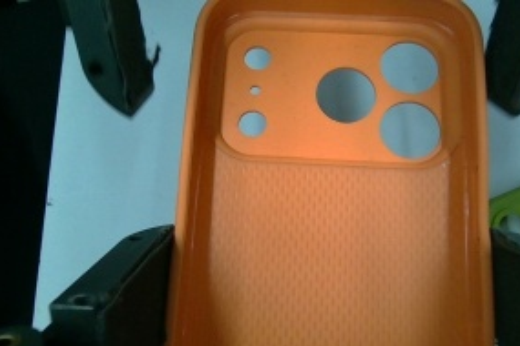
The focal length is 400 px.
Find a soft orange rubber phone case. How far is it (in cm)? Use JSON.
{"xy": [331, 237], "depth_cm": 8.9}
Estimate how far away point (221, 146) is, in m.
0.093
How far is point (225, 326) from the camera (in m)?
0.085
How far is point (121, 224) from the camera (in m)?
0.172
